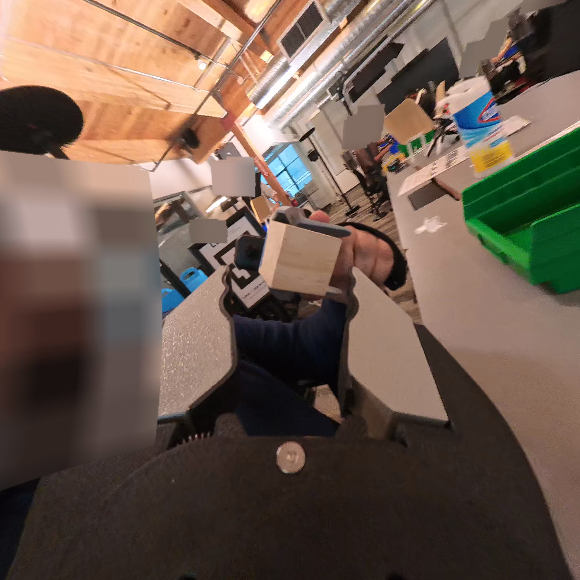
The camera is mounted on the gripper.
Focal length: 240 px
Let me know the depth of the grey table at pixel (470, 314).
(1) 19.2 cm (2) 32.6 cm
(2) 32.6 cm
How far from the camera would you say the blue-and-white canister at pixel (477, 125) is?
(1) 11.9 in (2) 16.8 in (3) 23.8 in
(3) 23.8 in
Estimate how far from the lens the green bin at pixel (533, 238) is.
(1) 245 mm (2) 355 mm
(1) 245 mm
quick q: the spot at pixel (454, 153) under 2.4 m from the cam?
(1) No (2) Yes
(2) Yes
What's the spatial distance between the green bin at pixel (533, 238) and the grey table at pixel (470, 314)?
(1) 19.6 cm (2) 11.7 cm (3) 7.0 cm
(2) 11.7 cm
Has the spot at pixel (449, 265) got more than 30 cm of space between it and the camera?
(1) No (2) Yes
(2) Yes
